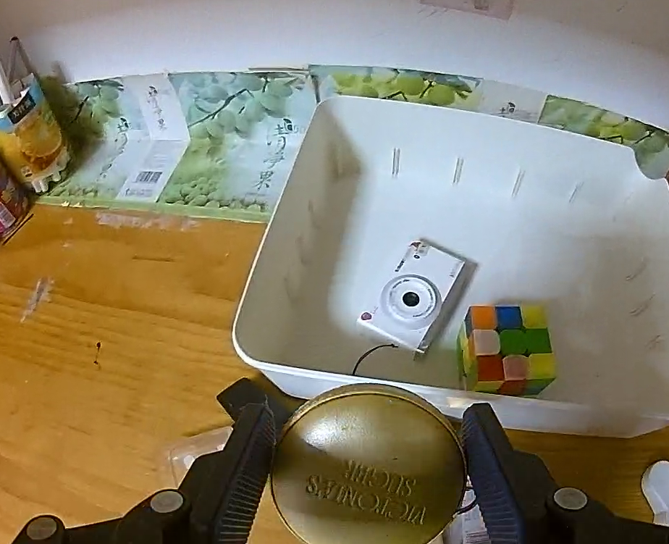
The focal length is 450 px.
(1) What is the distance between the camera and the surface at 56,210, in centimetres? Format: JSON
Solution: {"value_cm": 45.5}
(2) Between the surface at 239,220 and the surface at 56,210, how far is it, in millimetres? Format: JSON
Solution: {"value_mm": 248}
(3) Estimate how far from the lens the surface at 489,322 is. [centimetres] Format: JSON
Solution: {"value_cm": 28.1}
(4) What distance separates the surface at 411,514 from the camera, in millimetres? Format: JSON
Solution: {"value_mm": 102}
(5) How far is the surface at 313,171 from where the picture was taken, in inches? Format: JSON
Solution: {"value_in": 14.6}
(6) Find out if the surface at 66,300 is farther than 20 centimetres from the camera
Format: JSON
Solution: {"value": true}
